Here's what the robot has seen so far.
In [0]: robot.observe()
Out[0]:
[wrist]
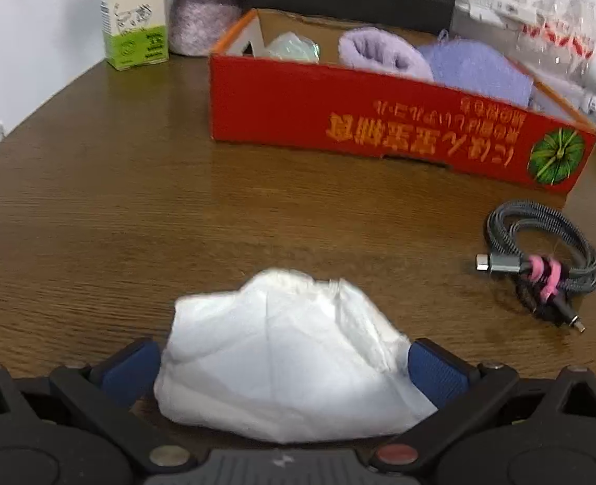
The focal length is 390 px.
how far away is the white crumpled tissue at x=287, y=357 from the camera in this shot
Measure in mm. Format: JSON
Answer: {"value_mm": 133}
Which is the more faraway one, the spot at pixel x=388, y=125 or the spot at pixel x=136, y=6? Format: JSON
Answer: {"value": "spot at pixel x=136, y=6"}
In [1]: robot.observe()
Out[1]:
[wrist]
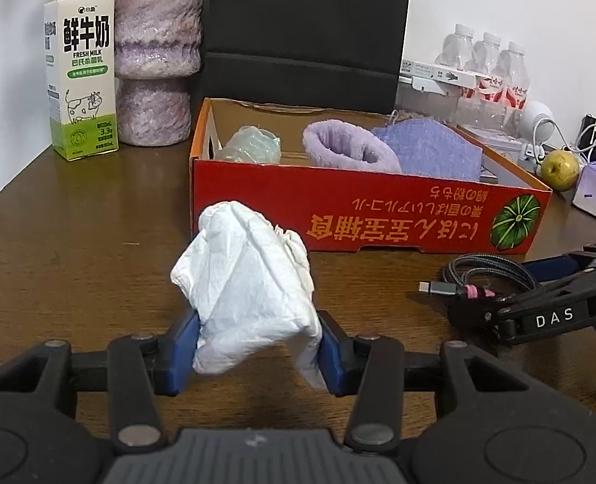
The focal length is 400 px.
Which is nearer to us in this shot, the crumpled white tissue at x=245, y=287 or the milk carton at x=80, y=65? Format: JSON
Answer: {"value": "crumpled white tissue"}
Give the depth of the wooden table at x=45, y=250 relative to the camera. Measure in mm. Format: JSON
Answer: {"value_mm": 262}
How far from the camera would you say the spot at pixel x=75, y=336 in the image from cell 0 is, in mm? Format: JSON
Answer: {"value_mm": 155}
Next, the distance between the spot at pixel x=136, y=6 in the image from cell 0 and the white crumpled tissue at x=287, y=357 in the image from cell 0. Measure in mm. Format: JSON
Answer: {"value_mm": 449}
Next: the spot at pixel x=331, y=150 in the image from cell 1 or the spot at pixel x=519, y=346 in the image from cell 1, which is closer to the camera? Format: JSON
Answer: {"value": "spot at pixel x=519, y=346 in the image from cell 1"}
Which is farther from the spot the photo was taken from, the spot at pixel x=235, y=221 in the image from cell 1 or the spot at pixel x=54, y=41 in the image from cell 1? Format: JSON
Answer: {"value": "spot at pixel x=54, y=41 in the image from cell 1"}
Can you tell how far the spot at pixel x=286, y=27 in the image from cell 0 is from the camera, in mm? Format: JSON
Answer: {"value_mm": 421}
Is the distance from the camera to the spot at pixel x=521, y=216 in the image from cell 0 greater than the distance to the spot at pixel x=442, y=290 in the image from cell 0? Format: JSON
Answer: {"value": true}
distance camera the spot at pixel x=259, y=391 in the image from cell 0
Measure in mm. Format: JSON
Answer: {"value_mm": 128}
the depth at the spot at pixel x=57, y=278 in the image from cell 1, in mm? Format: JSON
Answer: {"value_mm": 238}
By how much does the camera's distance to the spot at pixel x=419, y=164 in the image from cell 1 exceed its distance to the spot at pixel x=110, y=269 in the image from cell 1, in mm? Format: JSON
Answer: {"value_mm": 119}
